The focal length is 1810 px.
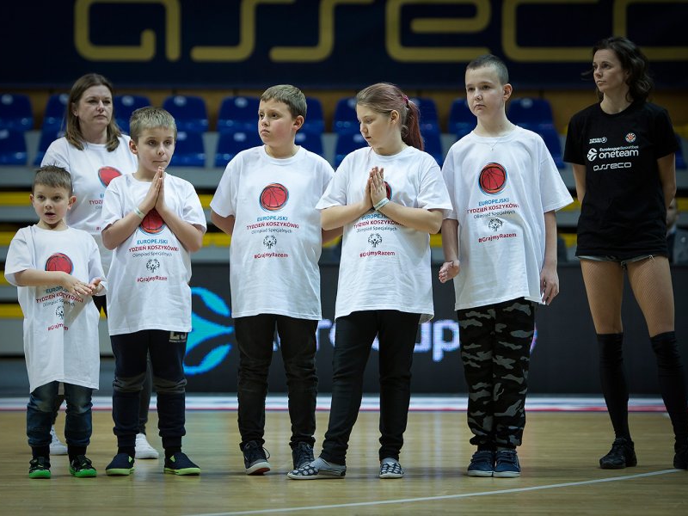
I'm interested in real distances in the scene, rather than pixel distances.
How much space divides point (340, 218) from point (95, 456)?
191cm

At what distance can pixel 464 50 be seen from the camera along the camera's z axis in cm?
2073

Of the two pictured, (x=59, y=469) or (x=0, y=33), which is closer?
(x=59, y=469)

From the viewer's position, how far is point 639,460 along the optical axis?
7.86m

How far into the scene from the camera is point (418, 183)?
7.19 metres

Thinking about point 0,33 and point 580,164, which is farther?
point 0,33

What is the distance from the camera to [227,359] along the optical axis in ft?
44.1

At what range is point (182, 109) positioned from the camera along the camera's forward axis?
2052 cm

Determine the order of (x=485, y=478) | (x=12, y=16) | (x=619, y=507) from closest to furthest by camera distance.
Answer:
(x=619, y=507), (x=485, y=478), (x=12, y=16)

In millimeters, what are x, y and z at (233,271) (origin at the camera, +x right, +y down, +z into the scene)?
(-453, 55, 7438)

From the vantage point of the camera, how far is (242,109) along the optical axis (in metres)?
20.6

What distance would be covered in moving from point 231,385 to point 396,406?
648 cm

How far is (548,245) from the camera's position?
7.51 m

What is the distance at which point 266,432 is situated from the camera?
9868 mm

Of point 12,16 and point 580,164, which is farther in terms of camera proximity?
point 12,16

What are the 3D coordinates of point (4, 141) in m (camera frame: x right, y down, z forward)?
(-3.62, -1.24, 19.38)

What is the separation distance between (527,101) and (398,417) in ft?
45.1

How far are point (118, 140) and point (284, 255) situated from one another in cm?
201

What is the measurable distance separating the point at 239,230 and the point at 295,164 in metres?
0.37

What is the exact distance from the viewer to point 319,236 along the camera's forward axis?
7.50m

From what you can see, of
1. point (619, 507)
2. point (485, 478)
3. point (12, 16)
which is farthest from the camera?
point (12, 16)

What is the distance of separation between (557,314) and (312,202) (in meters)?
6.25

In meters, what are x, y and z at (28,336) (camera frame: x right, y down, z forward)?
(-1.26, 0.31, 7.24)
